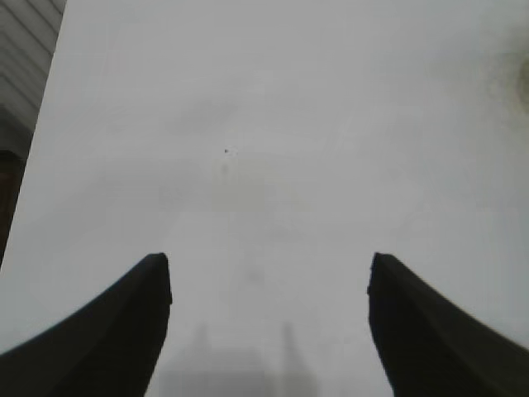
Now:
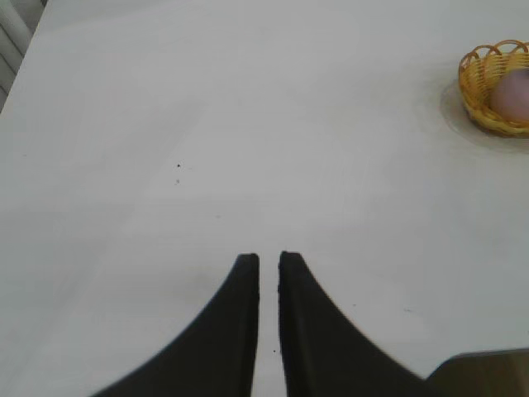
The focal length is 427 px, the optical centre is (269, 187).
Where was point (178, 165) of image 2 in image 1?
[226, 150]
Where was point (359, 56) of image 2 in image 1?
[431, 17]
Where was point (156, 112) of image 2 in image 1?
[206, 87]
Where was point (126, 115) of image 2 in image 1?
[175, 90]
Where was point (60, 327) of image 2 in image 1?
hidden
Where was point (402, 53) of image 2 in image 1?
[482, 12]
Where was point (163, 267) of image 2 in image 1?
[216, 262]
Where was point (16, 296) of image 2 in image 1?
[81, 283]
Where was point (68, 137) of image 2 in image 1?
[119, 115]
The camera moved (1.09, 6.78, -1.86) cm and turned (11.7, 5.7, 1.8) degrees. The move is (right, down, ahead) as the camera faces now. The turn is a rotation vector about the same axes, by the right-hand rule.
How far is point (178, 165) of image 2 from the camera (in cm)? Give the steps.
Match in image 1: (226, 150)
Lens distortion: small
Without the rotation = (226, 150) rotated by (-11.7, -5.7, -1.8) degrees = (182, 240)
Shift in y = 240 − 165 = 75 px
Pixels from centre = 240 − 187 = 53 px
Depth = (focal length × move down − pixels from centre × move ahead) ÷ shift = (427 × 6.78 − 53 × (-1.86)) ÷ 75 = (2895.06 − (-98.58)) ÷ 75 = 2993.64 ÷ 75 = 39.9 cm
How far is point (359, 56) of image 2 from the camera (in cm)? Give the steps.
Match in image 1: (431, 17)
Lens distortion: small
Without the rotation = (431, 17) rotated by (-11.7, -5.7, -1.8) degrees = (373, 111)
Shift in y = 111 − 56 = 55 px
Pixels from centre = 111 − 187 = -76 px
Depth = (focal length × move down − pixels from centre × move ahead) ÷ shift = (427 × 6.78 − (-76) × (-1.86)) ÷ 55 = (2895.06 − 141.36) ÷ 55 = 2753.7 ÷ 55 = 50.1 cm
